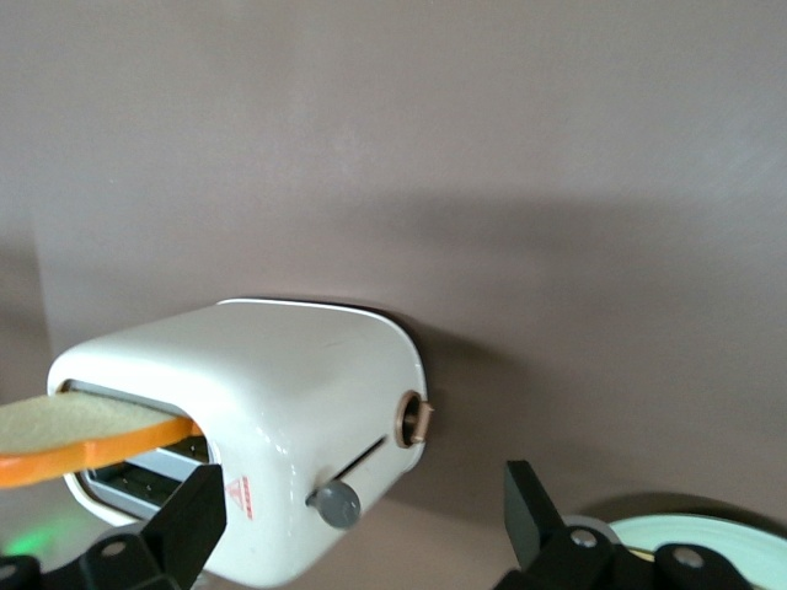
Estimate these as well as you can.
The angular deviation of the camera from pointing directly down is 30 degrees.
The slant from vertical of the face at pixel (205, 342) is 0 degrees.
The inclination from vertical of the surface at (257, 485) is 82 degrees.
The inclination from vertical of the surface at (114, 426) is 8 degrees.
